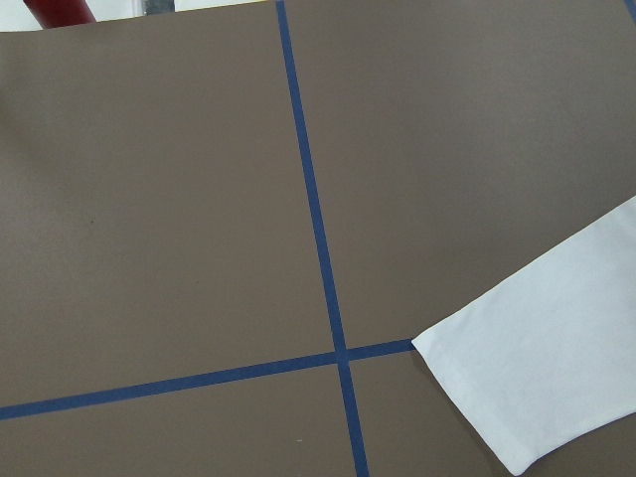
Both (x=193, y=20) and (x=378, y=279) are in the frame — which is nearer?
(x=378, y=279)

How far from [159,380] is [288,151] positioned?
24.2 centimetres

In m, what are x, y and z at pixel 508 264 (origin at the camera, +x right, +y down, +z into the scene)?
(0.174, 0.022, 0.424)

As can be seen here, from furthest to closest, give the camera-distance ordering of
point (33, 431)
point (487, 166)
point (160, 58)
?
point (160, 58) > point (487, 166) > point (33, 431)

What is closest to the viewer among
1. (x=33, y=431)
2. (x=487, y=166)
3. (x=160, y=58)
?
(x=33, y=431)

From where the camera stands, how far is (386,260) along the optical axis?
42.4 centimetres

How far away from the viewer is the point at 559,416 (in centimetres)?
38.0

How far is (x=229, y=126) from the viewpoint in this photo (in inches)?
18.46

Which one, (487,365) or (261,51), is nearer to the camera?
(487,365)

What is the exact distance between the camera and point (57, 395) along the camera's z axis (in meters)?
0.383

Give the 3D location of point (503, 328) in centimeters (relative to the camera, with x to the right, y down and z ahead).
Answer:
(16.1, 7.6, 40.4)

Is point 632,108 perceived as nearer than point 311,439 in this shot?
No

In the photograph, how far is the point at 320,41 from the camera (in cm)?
50.5

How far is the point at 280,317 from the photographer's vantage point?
40.6 centimetres

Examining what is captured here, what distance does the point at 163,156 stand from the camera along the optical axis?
457 mm

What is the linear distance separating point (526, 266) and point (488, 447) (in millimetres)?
161

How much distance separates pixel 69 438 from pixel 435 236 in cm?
35.7

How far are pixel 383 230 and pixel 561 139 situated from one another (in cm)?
21.1

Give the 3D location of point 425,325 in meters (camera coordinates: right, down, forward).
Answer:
(0.094, 0.074, 0.405)

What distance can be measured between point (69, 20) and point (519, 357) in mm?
631

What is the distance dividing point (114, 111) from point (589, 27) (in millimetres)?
526

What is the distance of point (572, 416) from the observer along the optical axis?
0.380 m

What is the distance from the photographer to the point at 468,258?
16.73 inches
